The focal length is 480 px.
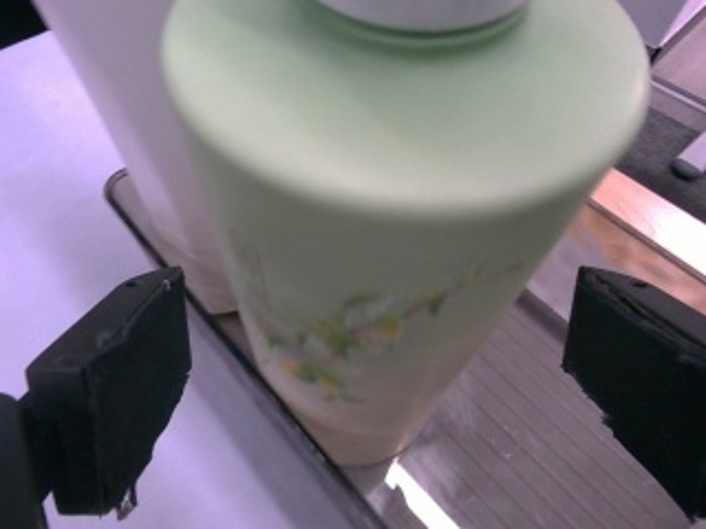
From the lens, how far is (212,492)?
0.676ft

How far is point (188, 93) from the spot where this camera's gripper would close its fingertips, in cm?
6.1

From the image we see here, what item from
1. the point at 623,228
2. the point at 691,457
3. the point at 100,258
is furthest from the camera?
the point at 100,258

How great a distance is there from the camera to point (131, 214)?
0.192 meters

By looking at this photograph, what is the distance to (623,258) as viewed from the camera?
0.208 metres

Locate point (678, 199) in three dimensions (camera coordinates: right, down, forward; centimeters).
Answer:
(77.1, -15.5, 116.0)

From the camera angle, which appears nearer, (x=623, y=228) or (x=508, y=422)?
(x=623, y=228)

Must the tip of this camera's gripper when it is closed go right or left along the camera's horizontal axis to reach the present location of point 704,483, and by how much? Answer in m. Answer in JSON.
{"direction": "right", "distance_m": 0.043}

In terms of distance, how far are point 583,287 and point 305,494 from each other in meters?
0.164

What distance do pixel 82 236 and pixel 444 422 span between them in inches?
8.88

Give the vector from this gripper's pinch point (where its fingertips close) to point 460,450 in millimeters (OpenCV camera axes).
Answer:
(44, 78, 106)

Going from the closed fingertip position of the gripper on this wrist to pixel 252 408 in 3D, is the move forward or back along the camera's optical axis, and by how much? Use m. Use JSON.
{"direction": "forward", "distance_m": 0.113}

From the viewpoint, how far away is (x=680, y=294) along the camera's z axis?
0.198 m

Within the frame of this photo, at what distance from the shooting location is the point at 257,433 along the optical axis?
0.220 metres

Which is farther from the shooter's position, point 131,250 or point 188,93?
point 131,250

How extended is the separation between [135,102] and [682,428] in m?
0.147

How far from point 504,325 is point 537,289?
0.027 meters

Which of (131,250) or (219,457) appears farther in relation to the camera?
(131,250)

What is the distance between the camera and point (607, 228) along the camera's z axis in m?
0.204

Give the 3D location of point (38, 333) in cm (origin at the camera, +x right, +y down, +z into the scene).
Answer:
(-16.3, 3.6, 24.1)

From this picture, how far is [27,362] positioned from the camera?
23.3 centimetres

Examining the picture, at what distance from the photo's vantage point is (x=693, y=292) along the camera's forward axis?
194 millimetres

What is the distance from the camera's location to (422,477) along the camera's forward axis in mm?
212

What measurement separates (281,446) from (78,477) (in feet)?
0.535

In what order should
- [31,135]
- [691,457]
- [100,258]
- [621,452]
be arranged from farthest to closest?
[31,135]
[100,258]
[621,452]
[691,457]

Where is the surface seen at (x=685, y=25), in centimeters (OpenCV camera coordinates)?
(97.4, -70.4, 143.6)

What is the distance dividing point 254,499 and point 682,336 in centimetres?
18.5
